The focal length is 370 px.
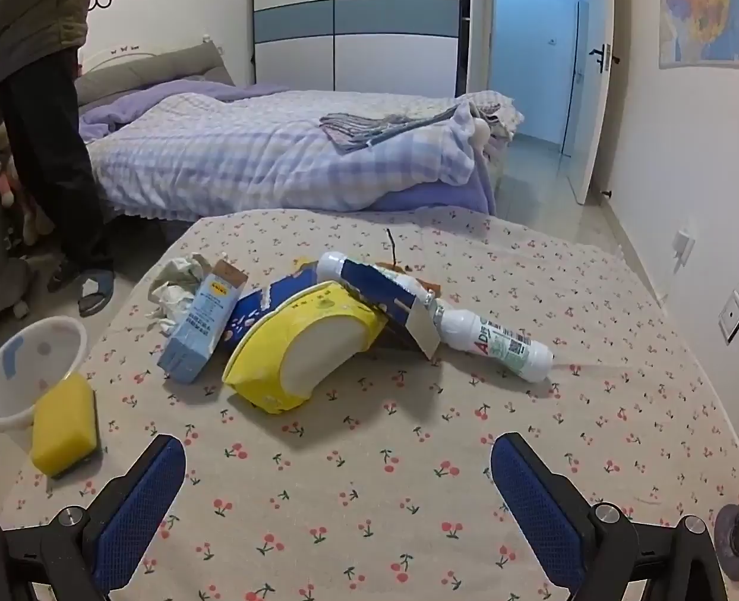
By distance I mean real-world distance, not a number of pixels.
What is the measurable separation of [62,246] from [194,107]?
766 millimetres

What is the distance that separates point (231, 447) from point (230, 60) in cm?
299.2

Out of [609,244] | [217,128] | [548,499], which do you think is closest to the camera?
[548,499]

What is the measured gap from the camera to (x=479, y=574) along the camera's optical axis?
171 millimetres

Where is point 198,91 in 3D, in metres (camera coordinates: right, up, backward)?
(-0.814, 1.059, -1.460)

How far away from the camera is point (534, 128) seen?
3.540 meters

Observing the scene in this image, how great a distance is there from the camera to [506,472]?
9.4cm

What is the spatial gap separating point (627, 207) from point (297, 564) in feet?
6.669

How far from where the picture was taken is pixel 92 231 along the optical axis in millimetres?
873

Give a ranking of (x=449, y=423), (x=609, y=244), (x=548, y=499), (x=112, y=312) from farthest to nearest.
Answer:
(x=609, y=244) > (x=112, y=312) > (x=449, y=423) > (x=548, y=499)

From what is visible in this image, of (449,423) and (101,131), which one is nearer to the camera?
(449,423)

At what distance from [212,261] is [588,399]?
46.6cm

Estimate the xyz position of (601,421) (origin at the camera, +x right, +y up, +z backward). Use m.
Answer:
(0.216, -0.104, -0.274)

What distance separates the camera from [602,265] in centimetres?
51.9

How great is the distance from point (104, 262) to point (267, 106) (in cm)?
78.9

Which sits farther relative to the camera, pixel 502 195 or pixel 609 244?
pixel 502 195

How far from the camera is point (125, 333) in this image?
1.118ft

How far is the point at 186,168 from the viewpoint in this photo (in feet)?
2.334

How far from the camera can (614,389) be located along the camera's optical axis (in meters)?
0.305

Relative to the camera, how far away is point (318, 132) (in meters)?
0.634

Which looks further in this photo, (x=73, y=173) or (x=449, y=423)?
(x=73, y=173)

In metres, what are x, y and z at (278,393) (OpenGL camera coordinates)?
(-0.061, -0.063, -0.238)

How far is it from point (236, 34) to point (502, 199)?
7.777ft
